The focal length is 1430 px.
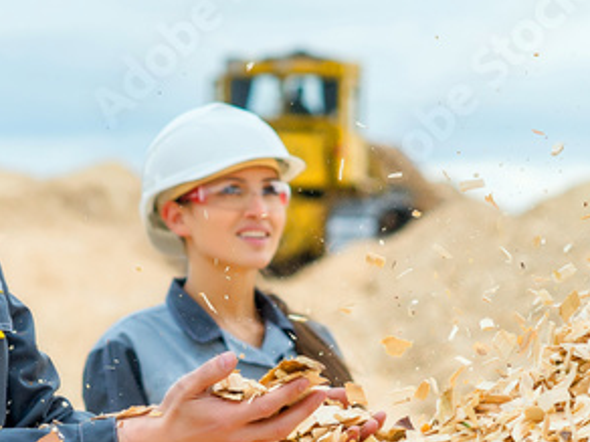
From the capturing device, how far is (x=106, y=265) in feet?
56.8

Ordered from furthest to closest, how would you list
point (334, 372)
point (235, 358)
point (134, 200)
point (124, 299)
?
point (134, 200) → point (124, 299) → point (334, 372) → point (235, 358)

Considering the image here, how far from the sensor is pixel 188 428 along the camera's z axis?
2484 millimetres

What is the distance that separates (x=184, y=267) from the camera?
467cm

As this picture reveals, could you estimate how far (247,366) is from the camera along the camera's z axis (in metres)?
3.92

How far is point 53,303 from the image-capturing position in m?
14.6

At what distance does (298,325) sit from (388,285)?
12029 mm

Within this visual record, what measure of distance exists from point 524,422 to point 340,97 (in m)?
13.3

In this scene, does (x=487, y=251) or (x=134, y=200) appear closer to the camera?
(x=487, y=251)

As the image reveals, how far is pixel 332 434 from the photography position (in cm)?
282

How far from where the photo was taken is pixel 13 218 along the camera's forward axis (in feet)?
72.8

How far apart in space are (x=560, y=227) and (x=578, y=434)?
1430 centimetres

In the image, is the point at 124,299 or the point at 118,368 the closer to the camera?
the point at 118,368

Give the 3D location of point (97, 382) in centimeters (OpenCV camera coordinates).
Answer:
(-52, 43, 380)

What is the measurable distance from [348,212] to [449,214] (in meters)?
2.58

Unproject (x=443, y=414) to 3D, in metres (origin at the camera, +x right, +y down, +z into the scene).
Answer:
(0.30, 0.39, 2.83)

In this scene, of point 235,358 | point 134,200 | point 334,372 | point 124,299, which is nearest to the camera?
point 235,358

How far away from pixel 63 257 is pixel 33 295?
2249 mm

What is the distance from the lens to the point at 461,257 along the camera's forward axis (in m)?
16.0

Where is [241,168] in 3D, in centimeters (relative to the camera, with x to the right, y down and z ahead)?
(-15, -15, 412)

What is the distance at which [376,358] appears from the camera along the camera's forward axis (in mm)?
13596

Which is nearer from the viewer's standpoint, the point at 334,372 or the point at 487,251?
the point at 334,372

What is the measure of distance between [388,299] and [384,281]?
127cm
